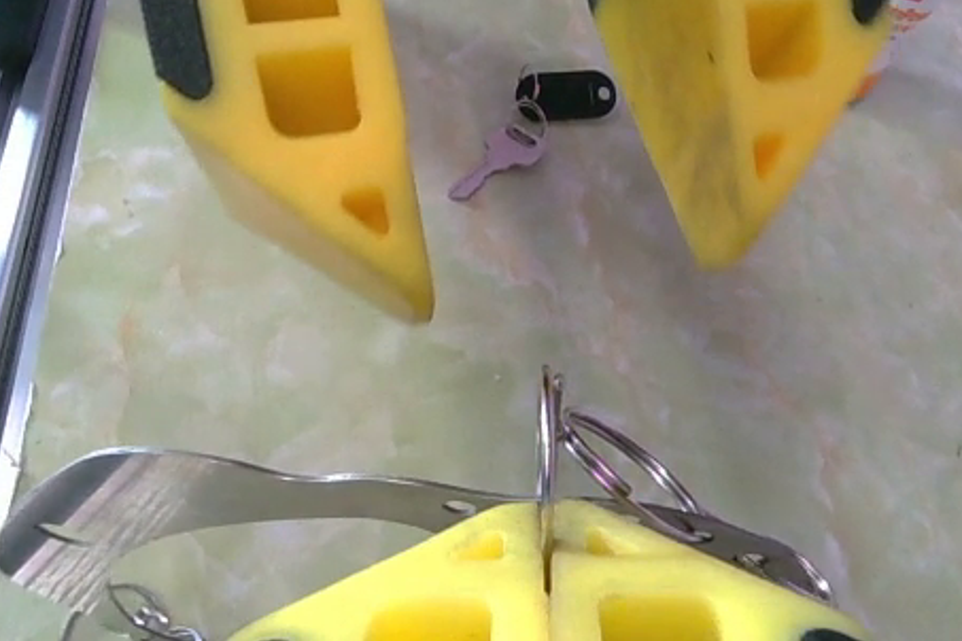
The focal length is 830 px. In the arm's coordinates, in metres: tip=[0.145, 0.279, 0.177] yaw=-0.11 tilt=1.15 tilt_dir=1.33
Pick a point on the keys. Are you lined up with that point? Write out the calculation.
Keys: at (525, 139)
Spot straight below the gripper: below the image
Error right in the image ≈ 0.041 m
Error up in the image ≈ 0.229 m
Image right, in the arm's axes = (cos(yaw), sin(yaw)) = (cos(-0.11), sin(-0.11)) = (0.994, -0.110)
Image up, in the arm's axes = (-sin(yaw), cos(yaw)) = (0.110, 0.994)
Move = error right × image right + error up × image up = 0.041 × (0.994, -0.110) + 0.229 × (0.110, 0.994) = (0.066, 0.223) m
Target = tip + move = (0.145, 0.279) + (0.066, 0.223) = (0.211, 0.502) m
Distance to move = √(0.066² + 0.223²) = 0.233 m
Lined up (within 0.02 m)? 0.233 ≥ 0.02, so no
